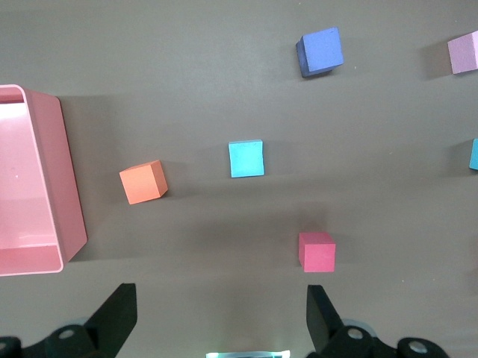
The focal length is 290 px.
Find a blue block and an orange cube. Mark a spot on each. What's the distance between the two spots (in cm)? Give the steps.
Blue block: pixel (319, 48), depth ≈ 47.2 cm
Orange cube: pixel (143, 180), depth ≈ 51.7 cm
Gap across the image ≈ 37.2 cm
Depth gap = 51.7 - 47.2 = 4.5 cm
Distance = √(gap across the image² + depth gap²) = √(37.2² + 4.5²) = 37.5 cm
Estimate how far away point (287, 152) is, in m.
0.567
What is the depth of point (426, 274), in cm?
62.6
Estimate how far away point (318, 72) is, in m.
0.529
